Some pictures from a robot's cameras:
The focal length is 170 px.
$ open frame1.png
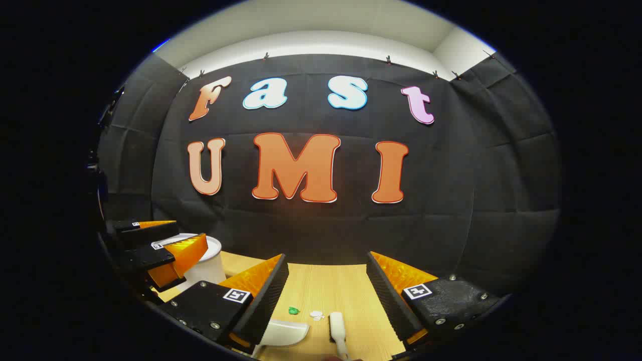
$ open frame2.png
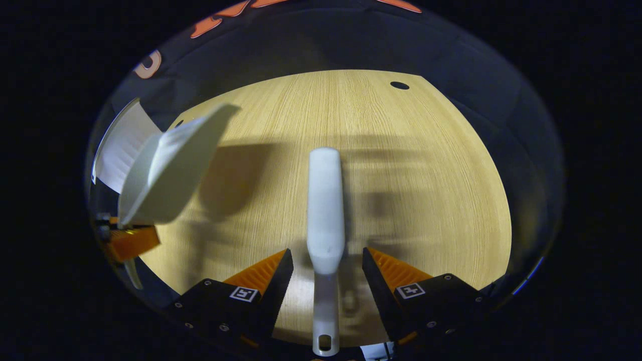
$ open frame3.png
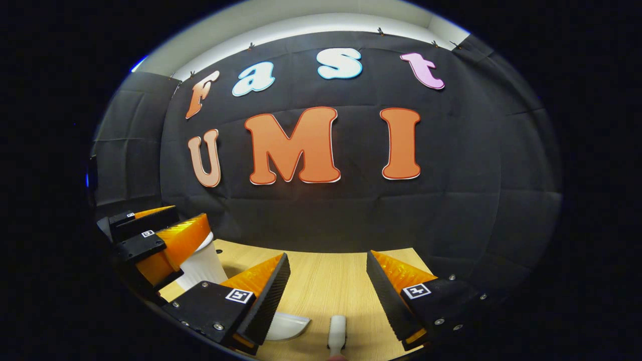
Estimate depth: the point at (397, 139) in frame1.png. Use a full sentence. Along the camera's viewing axis, the point at (397, 139) in frame1.png is 71.0 centimetres out.
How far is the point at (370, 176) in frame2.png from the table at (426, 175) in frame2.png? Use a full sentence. The point at (370, 176) in frame2.png and the table at (426, 175) in frame2.png sit about 8.3 centimetres from each other.
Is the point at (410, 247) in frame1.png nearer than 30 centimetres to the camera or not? no
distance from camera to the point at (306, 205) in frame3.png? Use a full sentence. The distance between the lens and the point at (306, 205) in frame3.png is 62.1 centimetres.
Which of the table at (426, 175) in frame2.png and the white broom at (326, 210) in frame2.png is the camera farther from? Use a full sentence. When the table at (426, 175) in frame2.png and the white broom at (326, 210) in frame2.png are compared by camera distance, the farther is the table.
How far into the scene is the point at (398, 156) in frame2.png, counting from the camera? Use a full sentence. The depth of the point at (398, 156) in frame2.png is 20.8 centimetres.
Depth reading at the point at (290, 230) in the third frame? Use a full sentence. Looking through the camera, the point at (290, 230) in the third frame is about 65.9 centimetres away.
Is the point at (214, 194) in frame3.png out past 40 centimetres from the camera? yes
